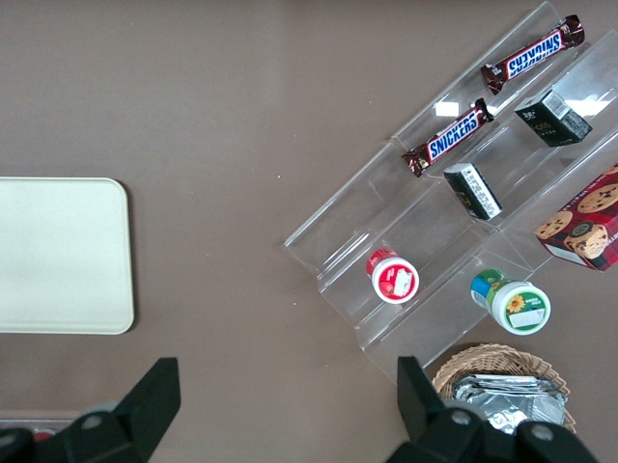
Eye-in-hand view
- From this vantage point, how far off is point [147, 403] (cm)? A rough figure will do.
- 11 centimetres
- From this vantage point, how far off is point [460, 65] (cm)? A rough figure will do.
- 56 centimetres
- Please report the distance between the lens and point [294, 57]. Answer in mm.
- 565 millimetres
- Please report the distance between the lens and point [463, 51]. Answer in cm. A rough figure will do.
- 56 centimetres
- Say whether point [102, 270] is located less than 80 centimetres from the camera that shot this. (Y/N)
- Y
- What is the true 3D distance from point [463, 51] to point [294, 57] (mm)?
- 248 millimetres
